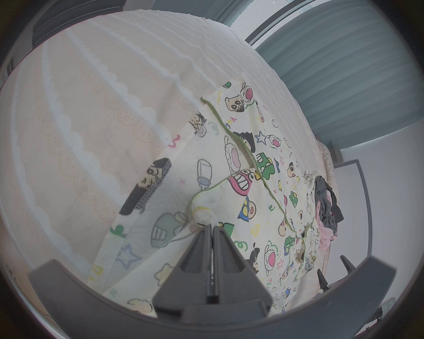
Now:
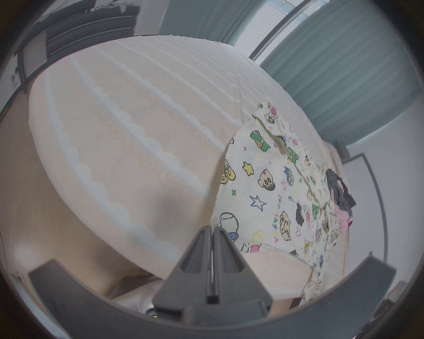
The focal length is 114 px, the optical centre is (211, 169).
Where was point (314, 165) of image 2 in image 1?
[300, 176]
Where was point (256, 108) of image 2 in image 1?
[215, 87]
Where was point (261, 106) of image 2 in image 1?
[228, 85]
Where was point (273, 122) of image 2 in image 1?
[241, 110]
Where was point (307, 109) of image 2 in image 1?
[303, 104]
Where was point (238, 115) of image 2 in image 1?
[162, 97]
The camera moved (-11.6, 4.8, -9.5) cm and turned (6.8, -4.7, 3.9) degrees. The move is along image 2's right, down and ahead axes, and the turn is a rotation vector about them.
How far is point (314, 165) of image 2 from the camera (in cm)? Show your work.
Same point in image 1: (300, 176)
Lens distortion: too large to triangulate
Depth by eye ≈ 37.7 cm
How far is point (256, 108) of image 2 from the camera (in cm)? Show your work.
Same point in image 1: (215, 87)
Lens distortion: too large to triangulate
Depth by eye ≈ 29.7 cm
